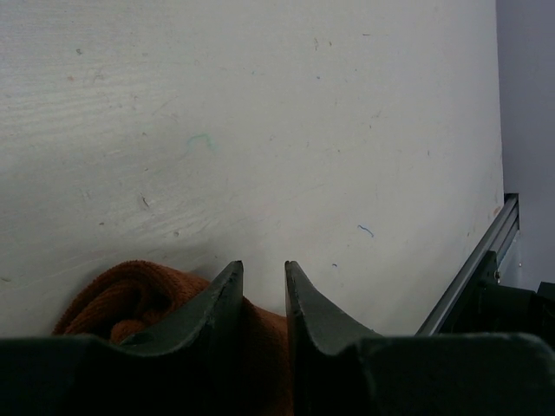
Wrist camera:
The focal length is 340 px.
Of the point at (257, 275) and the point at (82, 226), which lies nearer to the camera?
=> The point at (82, 226).
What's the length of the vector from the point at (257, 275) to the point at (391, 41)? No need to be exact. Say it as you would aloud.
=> Twenty-two centimetres.
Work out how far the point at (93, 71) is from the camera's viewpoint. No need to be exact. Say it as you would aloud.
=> Twelve centimetres.
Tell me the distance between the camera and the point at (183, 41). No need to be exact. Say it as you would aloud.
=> Fourteen centimetres.
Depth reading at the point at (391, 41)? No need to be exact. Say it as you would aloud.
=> Twenty-seven centimetres.
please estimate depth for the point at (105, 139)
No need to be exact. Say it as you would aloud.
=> Twelve centimetres.
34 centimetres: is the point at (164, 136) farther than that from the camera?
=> No.
